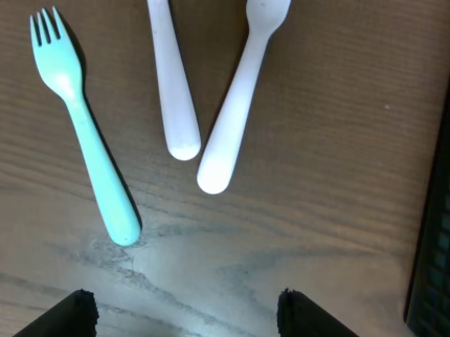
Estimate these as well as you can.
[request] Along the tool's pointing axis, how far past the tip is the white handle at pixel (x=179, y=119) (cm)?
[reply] 14.2
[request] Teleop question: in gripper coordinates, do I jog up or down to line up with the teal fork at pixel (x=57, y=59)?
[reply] up
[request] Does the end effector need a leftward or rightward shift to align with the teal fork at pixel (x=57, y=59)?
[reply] left
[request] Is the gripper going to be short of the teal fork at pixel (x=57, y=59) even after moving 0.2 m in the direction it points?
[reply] no
